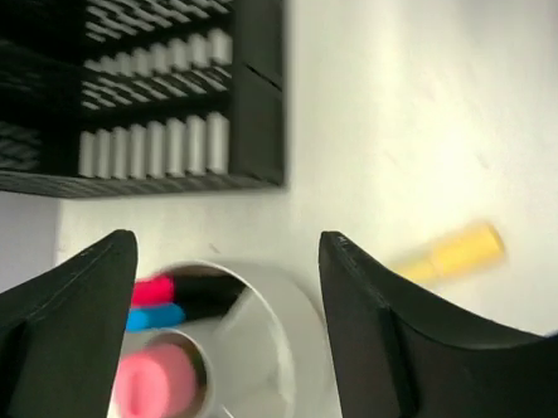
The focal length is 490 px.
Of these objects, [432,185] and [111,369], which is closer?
[111,369]

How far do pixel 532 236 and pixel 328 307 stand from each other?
0.846ft

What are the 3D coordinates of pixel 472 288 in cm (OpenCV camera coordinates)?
(13.5, 5.6, 35.5)

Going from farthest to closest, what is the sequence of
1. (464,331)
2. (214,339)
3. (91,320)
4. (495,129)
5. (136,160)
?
(136,160) > (495,129) > (214,339) > (91,320) > (464,331)

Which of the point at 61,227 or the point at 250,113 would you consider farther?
the point at 61,227

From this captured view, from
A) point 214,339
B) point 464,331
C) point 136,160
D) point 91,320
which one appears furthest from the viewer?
point 136,160

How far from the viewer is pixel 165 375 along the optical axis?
278mm

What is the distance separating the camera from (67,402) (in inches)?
3.70

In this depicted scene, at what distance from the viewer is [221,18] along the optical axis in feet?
1.51

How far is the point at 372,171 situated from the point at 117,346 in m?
0.29

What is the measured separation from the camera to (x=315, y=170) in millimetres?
413

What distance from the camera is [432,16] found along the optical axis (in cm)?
38.7

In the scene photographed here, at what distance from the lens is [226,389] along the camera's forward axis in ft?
1.02

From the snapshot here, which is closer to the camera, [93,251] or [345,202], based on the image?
[93,251]

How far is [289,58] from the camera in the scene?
0.43 m

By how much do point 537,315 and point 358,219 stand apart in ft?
0.45

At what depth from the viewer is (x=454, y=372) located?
0.188 feet

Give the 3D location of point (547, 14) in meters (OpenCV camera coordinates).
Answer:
(0.190, -0.138, 0.354)

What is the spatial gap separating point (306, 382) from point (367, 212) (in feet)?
0.45

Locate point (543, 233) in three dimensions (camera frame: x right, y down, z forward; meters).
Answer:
(0.177, 0.016, 0.341)

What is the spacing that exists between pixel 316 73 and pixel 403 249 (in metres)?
0.17

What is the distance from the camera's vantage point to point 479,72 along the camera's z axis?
36.9 centimetres

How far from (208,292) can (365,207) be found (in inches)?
5.50
